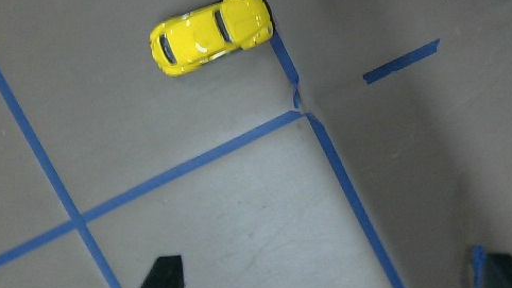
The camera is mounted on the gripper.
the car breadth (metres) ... 0.042
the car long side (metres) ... 0.107
